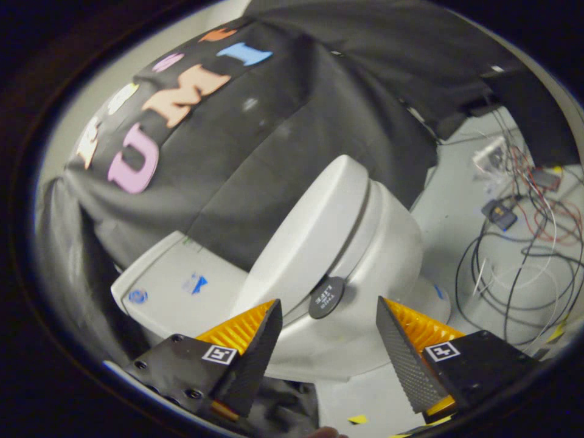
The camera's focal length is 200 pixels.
3D dist the pale floor at (x=455, y=207) to the surface at (x=258, y=141): 75.8 centimetres.
the surface at (x=336, y=107) camera distance: 70.8 centimetres.
the pale floor at (x=455, y=207) distance from viewpoint: 49.6 centimetres.
the surface at (x=258, y=141) range from camera: 70.7 centimetres.
camera-to-surface at (x=460, y=280) distance: 32.3 centimetres.
d(the surface at (x=453, y=348), the surface at (x=392, y=126)): 94.8 centimetres.
